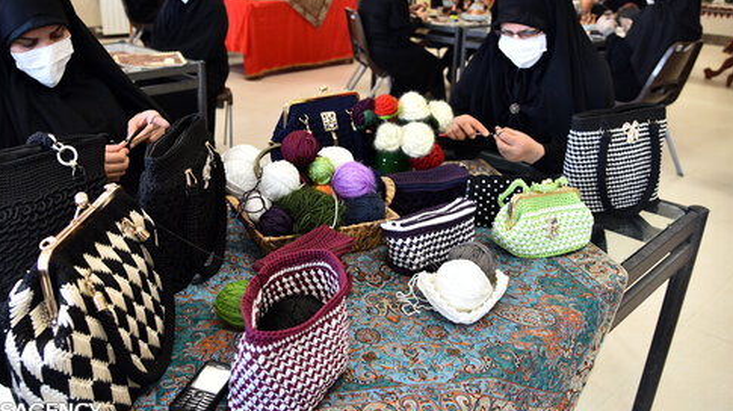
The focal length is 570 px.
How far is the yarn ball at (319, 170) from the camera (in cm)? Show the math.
Opposite edges: (307, 170), (335, 170)
Real size ~ 6.2 cm
Apparent size = 335 - 307 = 28 px
Distance = focal length * real size / apparent size = 570 * 6.2 / 28 = 126.2 cm
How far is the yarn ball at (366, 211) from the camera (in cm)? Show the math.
Opposite edges: (342, 212), (385, 206)
Real size ~ 9.0 cm
Apparent size = sqrt((385 - 342)**2 + (212 - 206)**2) = 43 px
Distance = focal length * real size / apparent size = 570 * 9.0 / 43 = 119.3 cm
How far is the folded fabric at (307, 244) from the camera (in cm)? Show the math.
Opposite edges: (256, 261), (352, 245)
Real size ~ 17.4 cm
Apparent size = sqrt((352 - 256)**2 + (261 - 245)**2) = 97 px
Distance = focal length * real size / apparent size = 570 * 17.4 / 97 = 102.2 cm
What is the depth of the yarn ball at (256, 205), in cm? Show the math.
Opposite edges: (263, 194), (244, 216)
Real size ~ 6.0 cm
Apparent size = sqrt((263 - 244)**2 + (216 - 194)**2) = 29 px
Distance = focal length * real size / apparent size = 570 * 6.0 / 29 = 117.9 cm
